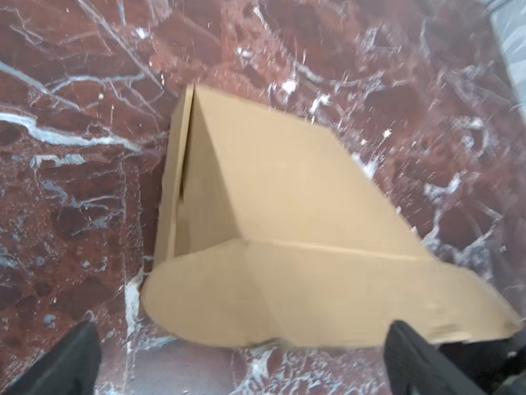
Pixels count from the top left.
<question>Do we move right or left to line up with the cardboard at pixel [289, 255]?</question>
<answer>Right</answer>
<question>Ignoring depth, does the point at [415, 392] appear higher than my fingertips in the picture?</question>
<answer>No</answer>
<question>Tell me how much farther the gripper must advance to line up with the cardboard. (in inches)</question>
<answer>~2.3 inches</answer>
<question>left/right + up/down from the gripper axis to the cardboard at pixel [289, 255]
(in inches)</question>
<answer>Right: 1.0 inches; down: 0.9 inches</answer>
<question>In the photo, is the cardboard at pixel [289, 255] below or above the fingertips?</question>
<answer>Above</answer>
